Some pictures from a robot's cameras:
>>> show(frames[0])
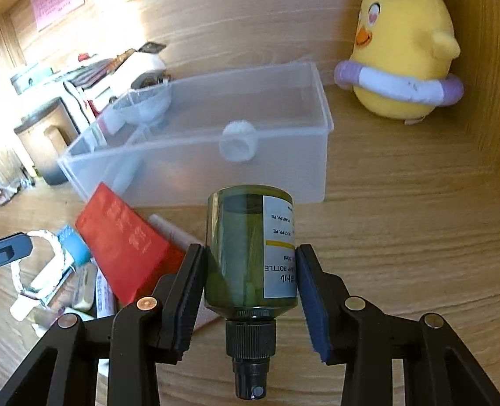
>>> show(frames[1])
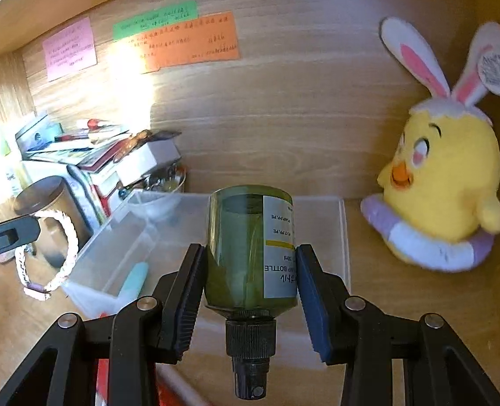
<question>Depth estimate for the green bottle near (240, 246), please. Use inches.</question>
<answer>4.1 inches</answer>
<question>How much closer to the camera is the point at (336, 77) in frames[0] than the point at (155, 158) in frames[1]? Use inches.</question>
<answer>2.6 inches</answer>
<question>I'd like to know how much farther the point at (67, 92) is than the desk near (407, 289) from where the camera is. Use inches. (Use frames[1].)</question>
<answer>5.6 inches</answer>
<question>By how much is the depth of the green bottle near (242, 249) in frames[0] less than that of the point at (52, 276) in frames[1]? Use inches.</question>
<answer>8.2 inches</answer>
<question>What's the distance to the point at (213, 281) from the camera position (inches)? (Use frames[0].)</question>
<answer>4.0 inches</answer>
